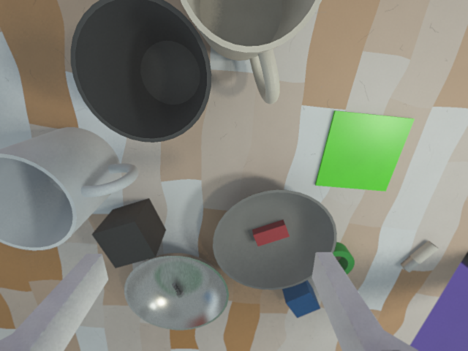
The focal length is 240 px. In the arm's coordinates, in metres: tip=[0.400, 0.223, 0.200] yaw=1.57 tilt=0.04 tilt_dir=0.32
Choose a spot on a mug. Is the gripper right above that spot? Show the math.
Mug: at (251, 31)
Spot straight below the gripper: (220, 149)
Error right in the image ≈ 0.032 m
Error up in the image ≈ 0.115 m
Image right, in the arm's axes = (cos(yaw), sin(yaw)) = (cos(1.57), sin(1.57)) = (0.001, 1.000)
Image up, in the arm's axes = (-sin(yaw), cos(yaw)) = (-1.000, 0.001)
Move = error right * image right + error up * image up = 0.032 * (0.001, 1.000) + 0.115 * (-1.000, 0.001) = (-0.115, 0.032) m
Target = tip + move = (0.400, 0.223) + (-0.115, 0.032) = (0.285, 0.255) m
Distance to move = sqrt((-0.115)^2 + 0.032^2) = 0.119 m
Lined up (within 0.02 m)? 0.119 >= 0.02, so no
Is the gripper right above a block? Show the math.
Block: at (270, 232)
Spot straight below the gripper: (220, 149)
Error right in the image ≈ 0.061 m
Error up in the image ≈ -0.104 m
Image right, in the arm's axes = (cos(yaw), sin(yaw)) = (cos(1.57), sin(1.57)) = (0.001, 1.000)
Image up, in the arm's axes = (-sin(yaw), cos(yaw)) = (-1.000, 0.001)
Move = error right * image right + error up * image up = 0.061 * (0.001, 1.000) + (-0.104) * (-1.000, 0.001) = (0.104, 0.061) m
Target = tip + move = (0.400, 0.223) + (0.104, 0.061) = (0.504, 0.284) m
Distance to move = sqrt(0.104^2 + 0.061^2) = 0.121 m
Lined up (within 0.02 m)? 0.121 >= 0.02, so no
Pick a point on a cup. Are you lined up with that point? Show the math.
Cup: at (141, 68)
Spot straight below the gripper: (220, 149)
Error right in the image ≈ -0.074 m
Error up in the image ≈ 0.085 m
Image right, in the arm's axes = (cos(yaw), sin(yaw)) = (cos(1.57), sin(1.57)) = (0.001, 1.000)
Image up, in the arm's axes = (-sin(yaw), cos(yaw)) = (-1.000, 0.001)
Move = error right * image right + error up * image up = -0.074 * (0.001, 1.000) + 0.085 * (-1.000, 0.001) = (-0.085, -0.074) m
Target = tip + move = (0.400, 0.223) + (-0.085, -0.074) = (0.315, 0.149) m
Distance to move = sqrt((-0.085)^2 + (-0.074)^2) = 0.113 m
Lined up (within 0.02 m)? 0.113 >= 0.02, so no
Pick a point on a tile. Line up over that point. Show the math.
Tile: at (362, 151)
Spot straight below the gripper: (220, 149)
Error right in the image ≈ 0.162 m
Error up in the image ≈ -0.002 m
Image right, in the arm's axes = (cos(yaw), sin(yaw)) = (cos(1.57), sin(1.57)) = (0.001, 1.000)
Image up, in the arm's axes = (-sin(yaw), cos(yaw)) = (-1.000, 0.001)
Move = error right * image right + error up * image up = 0.162 * (0.001, 1.000) + (-0.002) * (-1.000, 0.001) = (0.002, 0.162) m
Target = tip + move = (0.400, 0.223) + (0.002, 0.162) = (0.402, 0.385) m
Distance to move = sqrt(0.002^2 + 0.162^2) = 0.162 m
Already lined up (within 0.02 m)? 0.162 >= 0.02, so no
